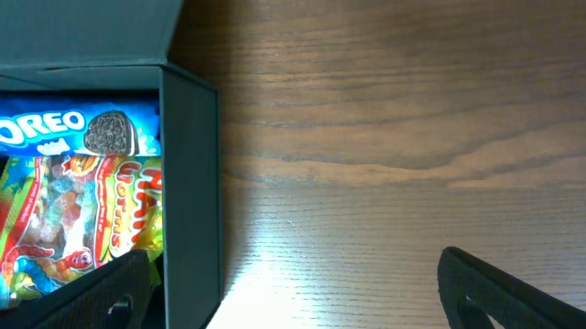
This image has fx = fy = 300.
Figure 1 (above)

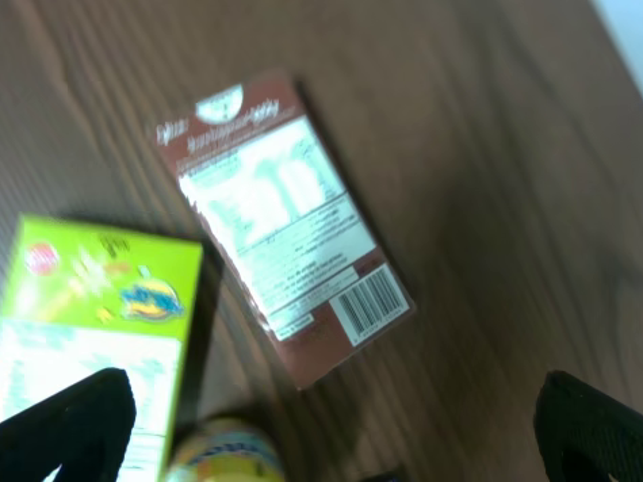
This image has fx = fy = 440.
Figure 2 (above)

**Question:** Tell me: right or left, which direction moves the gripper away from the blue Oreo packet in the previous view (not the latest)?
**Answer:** Right.

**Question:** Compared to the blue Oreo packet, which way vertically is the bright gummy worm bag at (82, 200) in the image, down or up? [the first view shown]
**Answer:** Down.

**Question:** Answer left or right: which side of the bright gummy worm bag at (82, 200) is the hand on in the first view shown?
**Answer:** Right.

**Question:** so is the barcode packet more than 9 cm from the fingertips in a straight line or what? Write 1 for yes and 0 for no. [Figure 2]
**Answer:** 1

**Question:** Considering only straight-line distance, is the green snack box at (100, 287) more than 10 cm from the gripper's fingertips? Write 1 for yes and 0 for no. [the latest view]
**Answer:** 1

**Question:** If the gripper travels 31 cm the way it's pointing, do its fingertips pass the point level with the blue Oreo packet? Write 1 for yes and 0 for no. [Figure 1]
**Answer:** 1

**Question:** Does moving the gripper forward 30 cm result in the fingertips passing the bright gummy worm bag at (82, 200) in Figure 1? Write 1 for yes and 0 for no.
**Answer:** 1

